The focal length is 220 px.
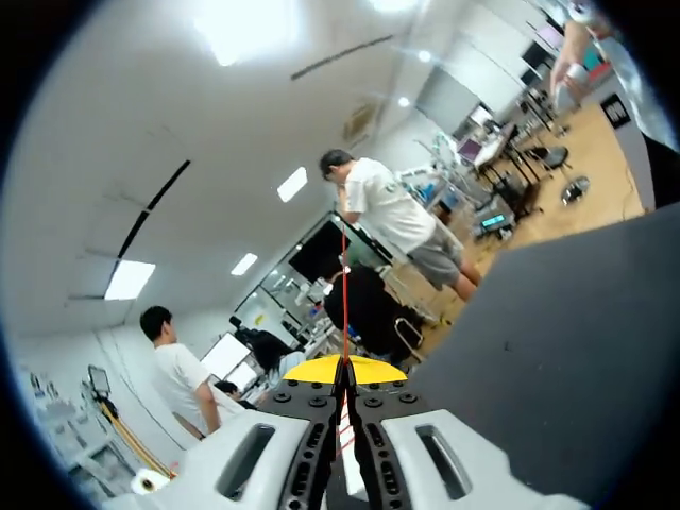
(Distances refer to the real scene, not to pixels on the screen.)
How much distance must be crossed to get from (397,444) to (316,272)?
220.5 cm

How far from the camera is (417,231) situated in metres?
1.288

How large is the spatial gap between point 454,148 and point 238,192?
2867 mm

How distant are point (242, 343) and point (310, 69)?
3.019 metres

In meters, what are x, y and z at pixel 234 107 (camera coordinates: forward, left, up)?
(1.420, 0.959, 1.307)

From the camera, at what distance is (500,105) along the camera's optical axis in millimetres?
3001

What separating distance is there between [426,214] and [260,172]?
2.215 m

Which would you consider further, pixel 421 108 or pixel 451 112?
pixel 421 108

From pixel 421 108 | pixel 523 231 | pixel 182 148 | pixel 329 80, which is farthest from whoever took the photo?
pixel 421 108

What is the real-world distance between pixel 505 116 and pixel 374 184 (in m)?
4.535

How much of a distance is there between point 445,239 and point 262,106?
2003 millimetres

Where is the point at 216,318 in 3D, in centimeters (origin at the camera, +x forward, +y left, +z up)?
(446.9, 301.7, -135.7)

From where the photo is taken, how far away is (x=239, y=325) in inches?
125.12

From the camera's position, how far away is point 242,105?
4.844 ft

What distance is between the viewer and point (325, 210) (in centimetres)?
541.8

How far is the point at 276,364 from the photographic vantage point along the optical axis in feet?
4.136

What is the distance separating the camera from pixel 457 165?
7.770ft

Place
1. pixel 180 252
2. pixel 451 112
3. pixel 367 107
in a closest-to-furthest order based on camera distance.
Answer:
1. pixel 180 252
2. pixel 367 107
3. pixel 451 112

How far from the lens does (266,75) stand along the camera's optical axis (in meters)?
1.358

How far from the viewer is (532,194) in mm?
1795

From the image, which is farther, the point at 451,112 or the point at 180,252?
the point at 451,112

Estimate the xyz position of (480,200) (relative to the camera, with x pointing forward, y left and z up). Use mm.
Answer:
(2269, -1618, 715)

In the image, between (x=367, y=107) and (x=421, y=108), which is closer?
(x=367, y=107)
